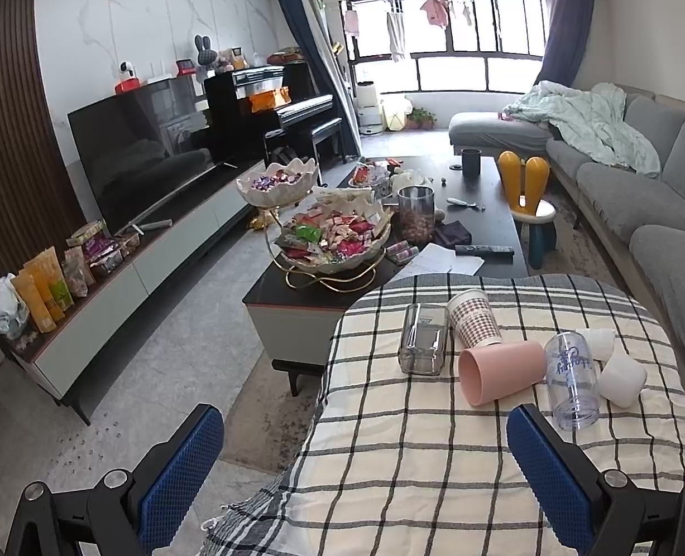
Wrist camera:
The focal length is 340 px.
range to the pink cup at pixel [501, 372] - 37 centimeters
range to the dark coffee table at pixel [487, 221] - 99 centimeters
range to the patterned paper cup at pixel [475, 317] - 45 centimeters
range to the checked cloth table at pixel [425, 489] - 32 centimeters
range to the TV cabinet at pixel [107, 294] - 120 centimeters
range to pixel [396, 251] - 88 centimeters
